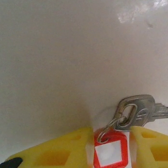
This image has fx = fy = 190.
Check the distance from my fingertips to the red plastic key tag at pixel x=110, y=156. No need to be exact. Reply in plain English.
0.03 m in a straight line.
